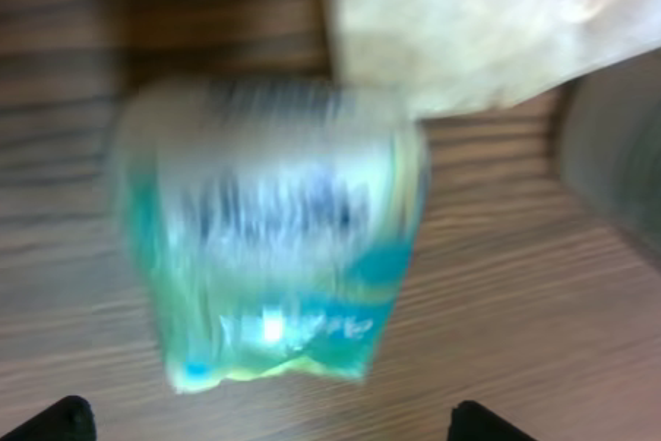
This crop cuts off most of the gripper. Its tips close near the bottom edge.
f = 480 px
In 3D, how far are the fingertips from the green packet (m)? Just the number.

0.050

